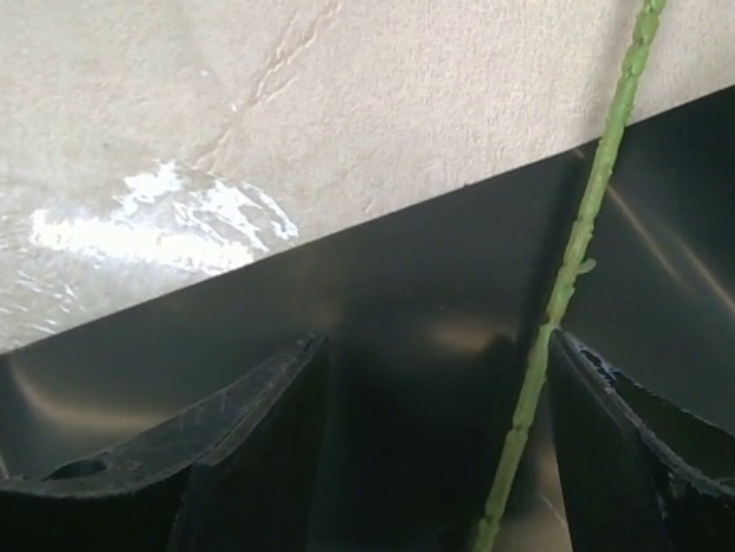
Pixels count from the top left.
point (576,551) range from camera: 116 millimeters
closer: point (636,519) or point (375,546): Point (636,519)
dist point (375,546) to point (419,219): 83 millimeters
estimated depth of point (528,191): 172 millimeters
true distance point (4,231) to point (473,498): 137 millimeters
range to point (473,498): 165 millimeters
